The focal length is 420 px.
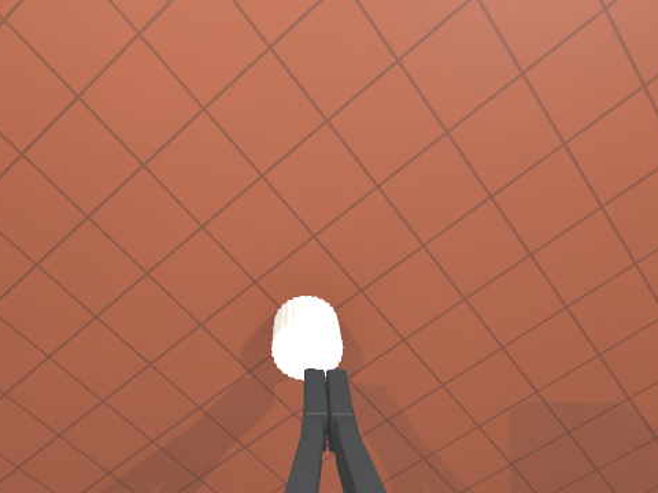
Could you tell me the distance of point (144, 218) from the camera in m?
0.151

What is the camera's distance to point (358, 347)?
177 millimetres

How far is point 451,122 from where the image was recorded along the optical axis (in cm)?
14.8

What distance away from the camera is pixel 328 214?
0.512ft

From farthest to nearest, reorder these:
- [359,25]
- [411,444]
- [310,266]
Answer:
[411,444]
[310,266]
[359,25]

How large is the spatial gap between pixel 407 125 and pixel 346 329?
0.083 metres

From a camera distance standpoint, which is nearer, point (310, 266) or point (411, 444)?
point (310, 266)

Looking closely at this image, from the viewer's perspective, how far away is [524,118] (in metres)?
0.150

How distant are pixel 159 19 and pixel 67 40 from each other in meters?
0.031

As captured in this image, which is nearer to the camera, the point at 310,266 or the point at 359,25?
the point at 359,25

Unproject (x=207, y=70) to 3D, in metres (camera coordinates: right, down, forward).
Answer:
(-0.040, -0.058, 0.136)

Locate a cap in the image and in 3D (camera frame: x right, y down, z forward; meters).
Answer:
(306, 337), at (-0.009, 0.033, 0.152)

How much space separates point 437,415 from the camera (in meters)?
0.193

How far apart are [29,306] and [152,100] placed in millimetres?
98

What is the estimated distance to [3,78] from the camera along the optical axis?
0.430 feet

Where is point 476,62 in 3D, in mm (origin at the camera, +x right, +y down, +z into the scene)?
(48, -61, 142)

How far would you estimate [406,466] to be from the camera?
0.663ft

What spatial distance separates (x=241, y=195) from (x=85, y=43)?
70 mm
